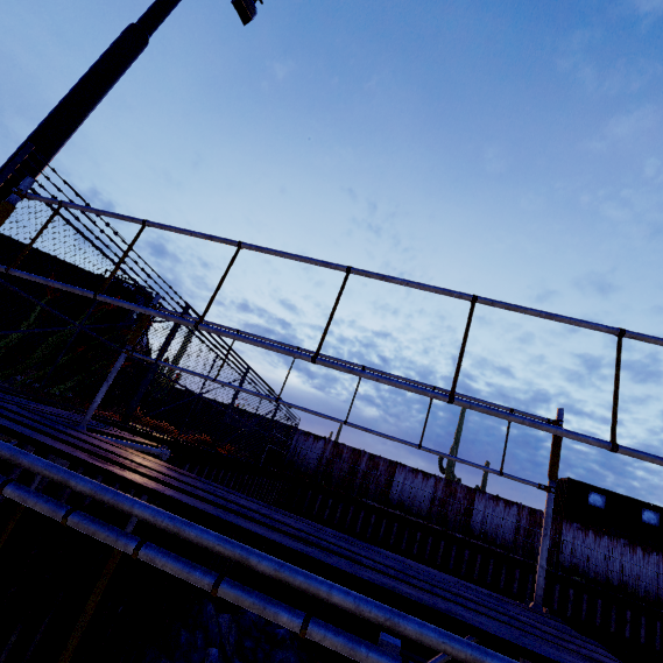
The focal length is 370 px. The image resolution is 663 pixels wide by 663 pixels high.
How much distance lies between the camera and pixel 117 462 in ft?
6.95

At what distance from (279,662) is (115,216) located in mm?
16116

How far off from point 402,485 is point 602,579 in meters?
9.40

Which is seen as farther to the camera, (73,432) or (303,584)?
(73,432)

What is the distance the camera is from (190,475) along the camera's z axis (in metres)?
2.63

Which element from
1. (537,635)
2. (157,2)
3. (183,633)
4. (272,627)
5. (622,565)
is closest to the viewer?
(537,635)

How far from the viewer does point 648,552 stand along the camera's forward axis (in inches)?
636

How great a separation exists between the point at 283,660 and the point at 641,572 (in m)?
15.7

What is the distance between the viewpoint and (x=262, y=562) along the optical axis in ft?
4.50

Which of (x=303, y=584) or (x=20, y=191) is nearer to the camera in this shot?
(x=303, y=584)

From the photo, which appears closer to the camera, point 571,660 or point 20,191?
point 571,660

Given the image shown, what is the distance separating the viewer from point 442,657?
2376mm

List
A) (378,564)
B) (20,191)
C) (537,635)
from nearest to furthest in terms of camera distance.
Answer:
1. (537,635)
2. (378,564)
3. (20,191)

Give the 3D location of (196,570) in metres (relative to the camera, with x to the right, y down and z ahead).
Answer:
(-0.50, 0.90, 1.40)

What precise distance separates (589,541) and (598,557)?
0.69 m

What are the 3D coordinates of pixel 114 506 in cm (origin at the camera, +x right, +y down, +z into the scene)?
(-88, 71, 153)

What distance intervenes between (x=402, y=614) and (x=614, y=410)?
1112mm

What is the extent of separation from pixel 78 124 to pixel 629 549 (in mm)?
24043

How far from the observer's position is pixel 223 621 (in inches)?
464

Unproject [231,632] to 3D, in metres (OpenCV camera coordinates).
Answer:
(-3.18, 9.66, 11.91)

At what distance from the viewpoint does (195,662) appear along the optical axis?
9.76m

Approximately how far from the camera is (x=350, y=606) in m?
1.28

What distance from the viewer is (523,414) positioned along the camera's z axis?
2.88 meters
